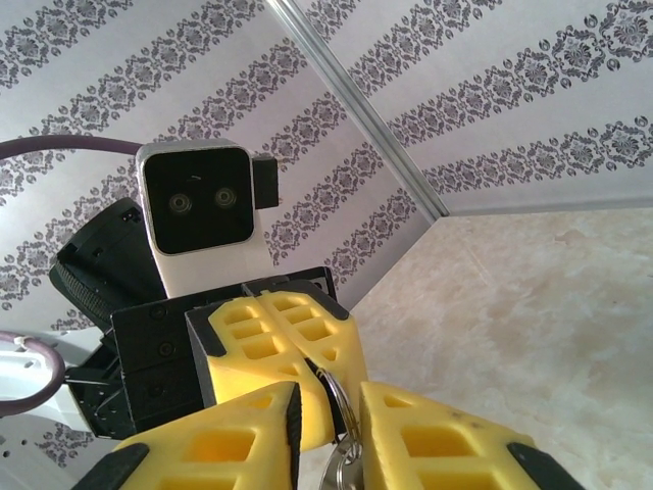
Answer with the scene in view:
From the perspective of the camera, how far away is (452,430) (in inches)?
2.74

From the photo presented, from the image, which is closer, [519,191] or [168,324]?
[168,324]

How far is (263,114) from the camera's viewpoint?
0.816 m

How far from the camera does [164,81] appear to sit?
0.751 m

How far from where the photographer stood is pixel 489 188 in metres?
0.766

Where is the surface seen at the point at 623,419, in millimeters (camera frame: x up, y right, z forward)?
(-141, 246, 329)

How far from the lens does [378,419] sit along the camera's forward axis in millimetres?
72

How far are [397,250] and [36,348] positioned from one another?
737mm

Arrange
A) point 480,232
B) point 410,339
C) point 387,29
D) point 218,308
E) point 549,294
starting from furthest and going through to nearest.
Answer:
point 480,232, point 387,29, point 410,339, point 549,294, point 218,308

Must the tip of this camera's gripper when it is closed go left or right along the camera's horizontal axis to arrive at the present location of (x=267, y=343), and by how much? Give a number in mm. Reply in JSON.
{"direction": "left", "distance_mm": 19}

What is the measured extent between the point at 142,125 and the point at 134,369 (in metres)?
0.704

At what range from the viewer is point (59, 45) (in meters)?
0.692

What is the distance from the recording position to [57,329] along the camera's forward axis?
717 millimetres

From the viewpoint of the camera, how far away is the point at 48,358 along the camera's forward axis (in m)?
0.283

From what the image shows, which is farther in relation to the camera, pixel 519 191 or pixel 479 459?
pixel 519 191

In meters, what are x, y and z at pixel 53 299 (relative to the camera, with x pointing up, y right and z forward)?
(-0.090, -0.489, 0.711)

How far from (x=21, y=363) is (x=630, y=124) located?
66.0 cm

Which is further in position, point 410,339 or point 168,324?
point 410,339

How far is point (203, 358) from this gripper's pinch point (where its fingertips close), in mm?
48

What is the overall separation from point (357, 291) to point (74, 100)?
0.652 metres

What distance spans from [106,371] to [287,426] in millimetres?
244

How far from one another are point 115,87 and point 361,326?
630 mm

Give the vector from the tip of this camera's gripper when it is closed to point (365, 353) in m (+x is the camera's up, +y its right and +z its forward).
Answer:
(-0.140, 0.065, 0.580)

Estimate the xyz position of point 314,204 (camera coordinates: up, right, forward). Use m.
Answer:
(0.095, -0.026, 0.862)

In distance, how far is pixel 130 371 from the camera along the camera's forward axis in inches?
6.04

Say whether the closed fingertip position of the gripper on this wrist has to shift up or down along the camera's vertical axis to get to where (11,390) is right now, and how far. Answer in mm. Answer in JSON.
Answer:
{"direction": "down", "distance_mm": 64}

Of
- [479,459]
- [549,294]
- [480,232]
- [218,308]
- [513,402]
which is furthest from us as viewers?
[480,232]
